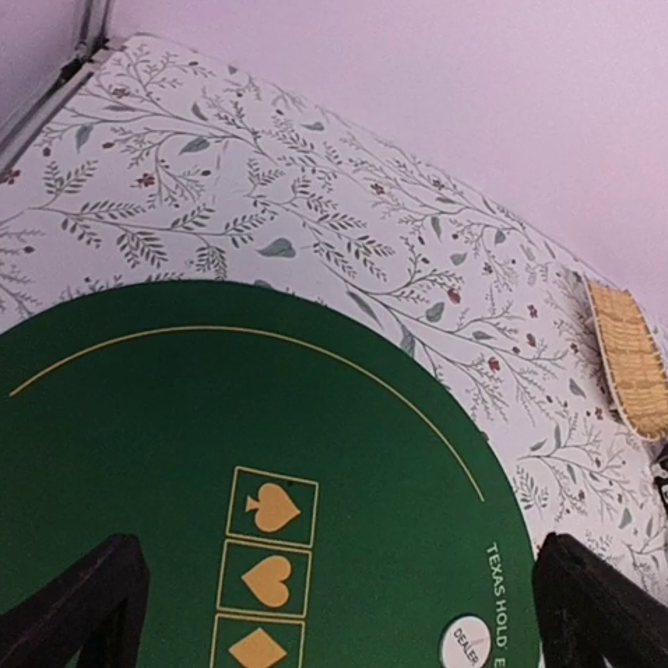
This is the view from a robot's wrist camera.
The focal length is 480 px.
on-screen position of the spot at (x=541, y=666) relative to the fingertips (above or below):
below
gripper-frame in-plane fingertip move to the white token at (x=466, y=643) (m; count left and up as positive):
-0.091, -0.243
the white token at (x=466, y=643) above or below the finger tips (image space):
below
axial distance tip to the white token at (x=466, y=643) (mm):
96
